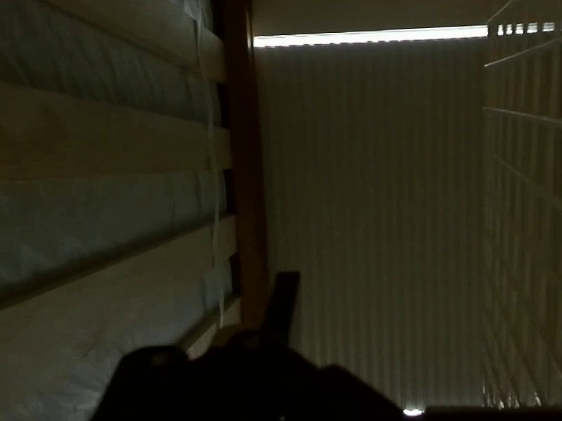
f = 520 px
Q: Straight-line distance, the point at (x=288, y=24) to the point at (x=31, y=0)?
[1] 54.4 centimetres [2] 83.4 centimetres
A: 1
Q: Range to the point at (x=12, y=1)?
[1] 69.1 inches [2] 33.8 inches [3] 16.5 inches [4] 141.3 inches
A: 3
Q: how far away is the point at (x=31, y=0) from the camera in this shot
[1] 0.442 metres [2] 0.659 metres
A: 1
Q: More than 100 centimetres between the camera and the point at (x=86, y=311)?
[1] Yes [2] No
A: 2
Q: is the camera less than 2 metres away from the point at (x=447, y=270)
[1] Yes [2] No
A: 1
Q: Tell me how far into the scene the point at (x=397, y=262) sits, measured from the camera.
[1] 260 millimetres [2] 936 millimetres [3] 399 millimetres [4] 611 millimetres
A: 2
